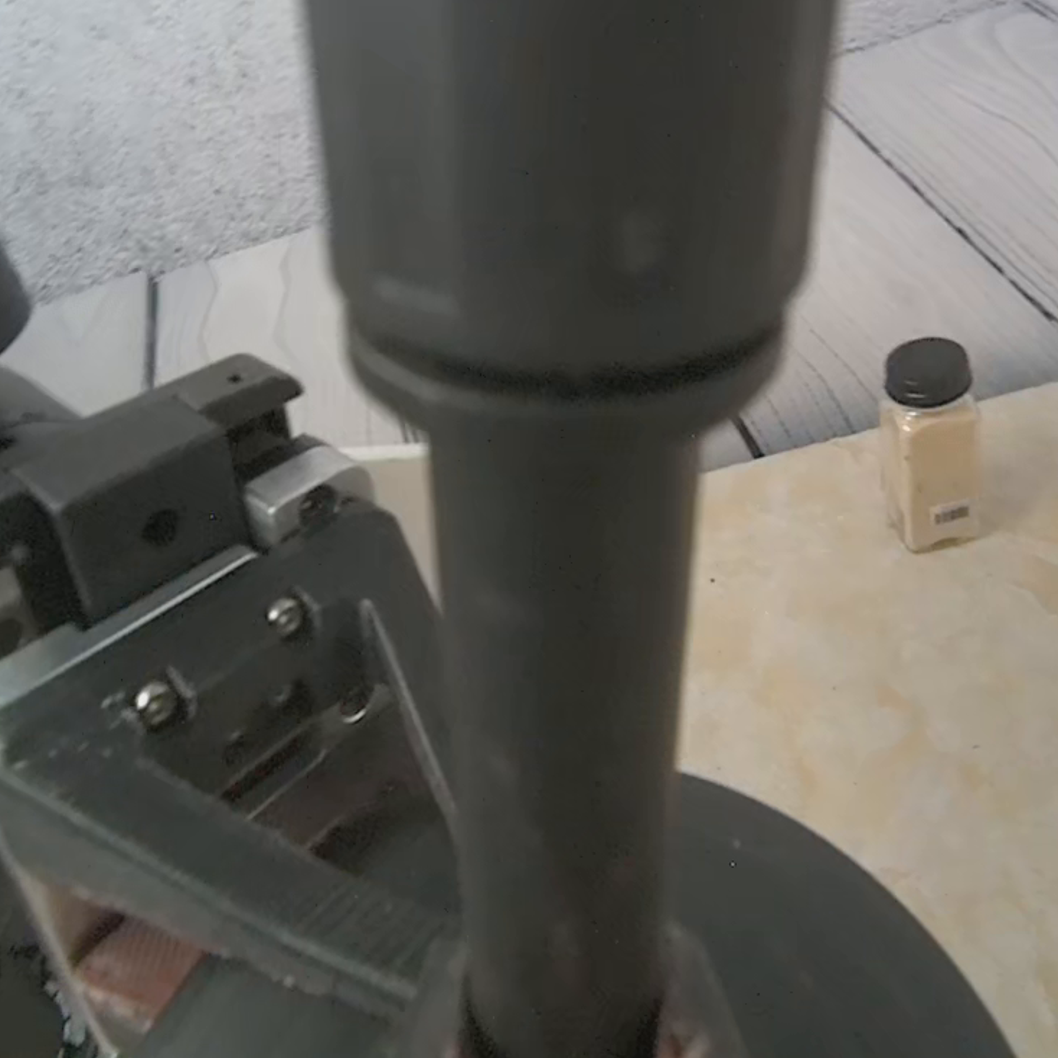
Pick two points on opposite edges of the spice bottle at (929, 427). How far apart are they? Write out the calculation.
Physical size ≈ 11.0 cm
Edges: (924, 338), (936, 545)
Size in pixels = √((936 - 924)² + (545 - 338)²) = 207 px
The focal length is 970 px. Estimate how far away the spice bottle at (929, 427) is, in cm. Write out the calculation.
Distance from the camera = focal length · physical size / size in pixels = 970 · 11.0 / 207 = 51.5 cm
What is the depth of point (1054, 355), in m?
0.648
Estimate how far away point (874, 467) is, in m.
0.603
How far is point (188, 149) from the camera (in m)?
0.522
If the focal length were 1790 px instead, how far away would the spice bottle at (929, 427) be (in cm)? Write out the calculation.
Distance from the camera = focal length · physical size / size in pixels = 1790 · 11.0 / 207 = 95.1 cm
